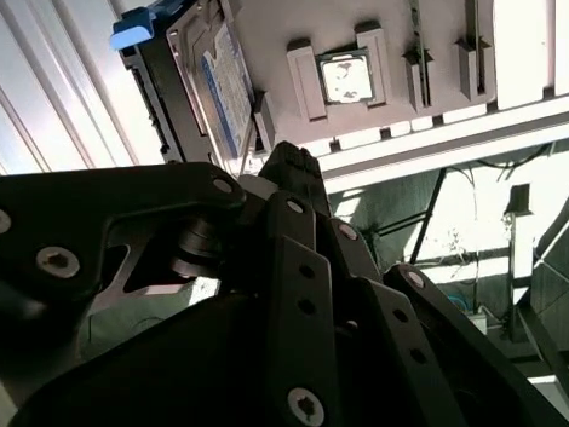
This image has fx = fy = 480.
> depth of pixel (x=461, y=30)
32.6cm.
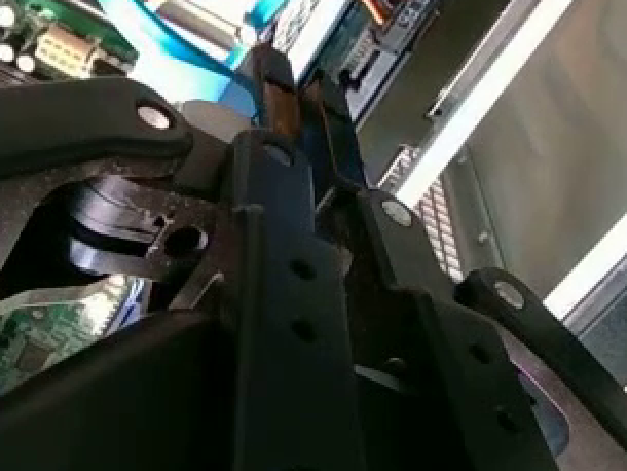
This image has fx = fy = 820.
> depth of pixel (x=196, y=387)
8.4cm.
